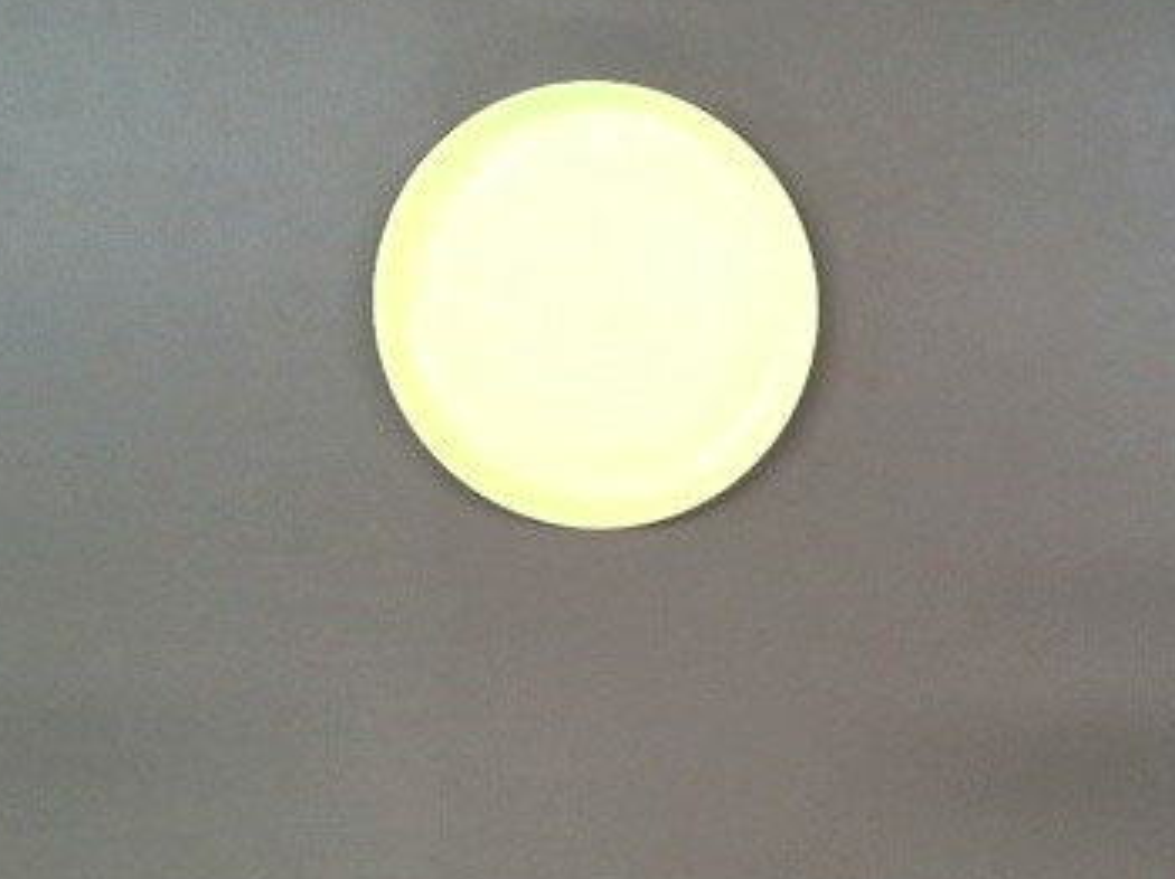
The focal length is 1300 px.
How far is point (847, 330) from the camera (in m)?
0.565
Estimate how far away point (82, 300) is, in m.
0.554
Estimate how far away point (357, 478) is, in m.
0.570
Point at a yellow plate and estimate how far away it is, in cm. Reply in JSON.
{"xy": [592, 283], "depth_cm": 55.5}
